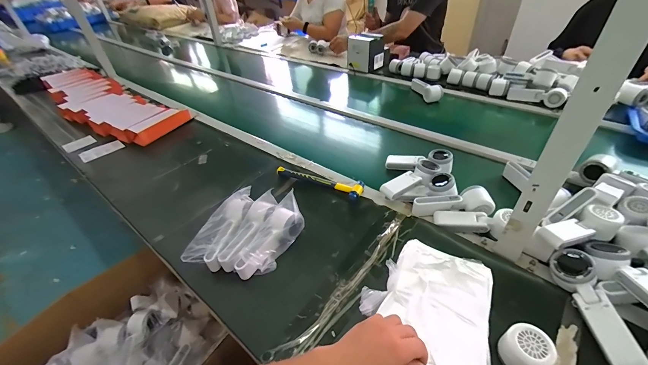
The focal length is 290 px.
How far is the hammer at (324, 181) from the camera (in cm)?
75.5
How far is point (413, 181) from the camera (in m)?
0.669
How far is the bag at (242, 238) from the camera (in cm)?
59.5
